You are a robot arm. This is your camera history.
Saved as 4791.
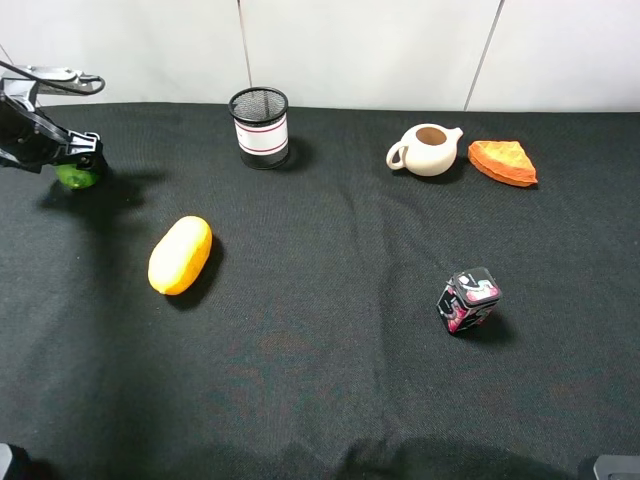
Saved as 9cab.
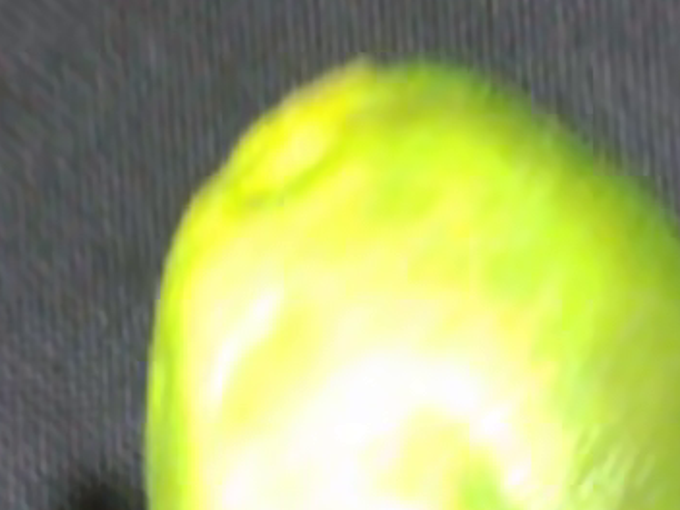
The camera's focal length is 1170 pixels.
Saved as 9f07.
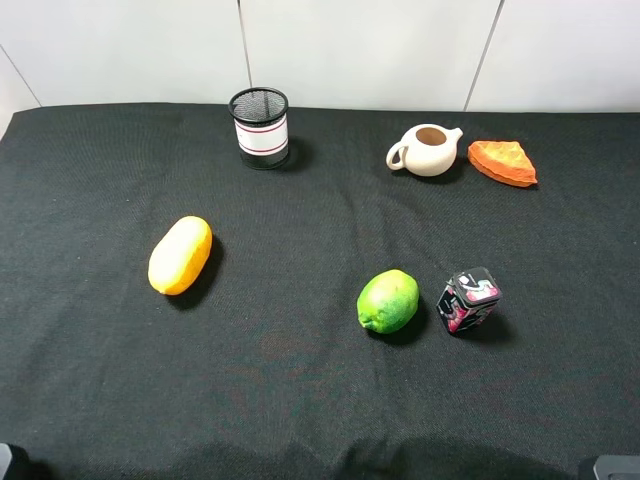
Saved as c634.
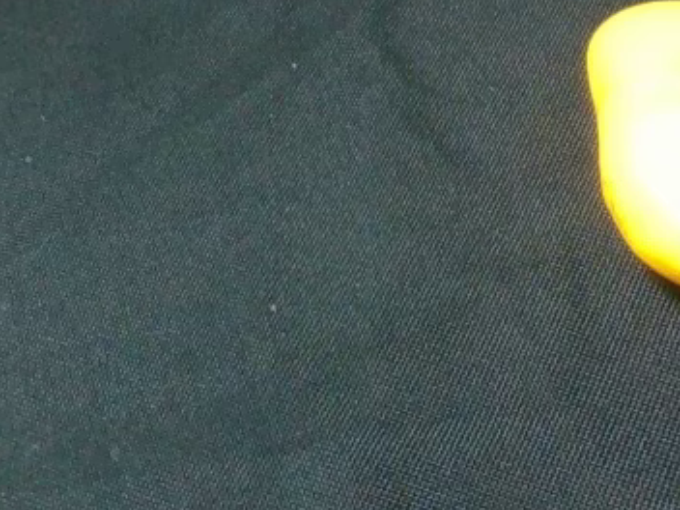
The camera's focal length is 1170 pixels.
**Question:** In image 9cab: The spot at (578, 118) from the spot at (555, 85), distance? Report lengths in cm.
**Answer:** 0.5 cm

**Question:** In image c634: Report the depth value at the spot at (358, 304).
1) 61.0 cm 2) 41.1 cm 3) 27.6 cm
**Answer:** 2)

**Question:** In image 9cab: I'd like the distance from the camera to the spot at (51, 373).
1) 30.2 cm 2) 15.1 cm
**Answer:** 2)

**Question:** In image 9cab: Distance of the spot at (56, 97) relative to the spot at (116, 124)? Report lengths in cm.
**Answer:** 0.9 cm

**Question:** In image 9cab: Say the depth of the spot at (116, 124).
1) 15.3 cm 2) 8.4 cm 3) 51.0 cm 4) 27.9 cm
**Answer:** 1)

